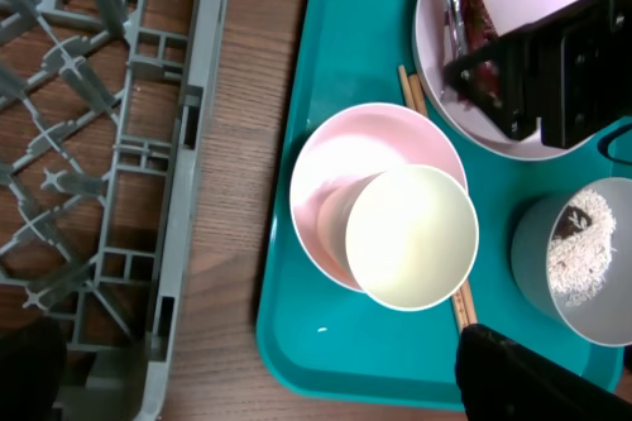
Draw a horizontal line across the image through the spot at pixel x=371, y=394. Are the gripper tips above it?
yes
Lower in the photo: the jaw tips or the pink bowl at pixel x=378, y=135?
the jaw tips
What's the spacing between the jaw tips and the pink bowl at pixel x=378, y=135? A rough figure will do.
about 21 cm
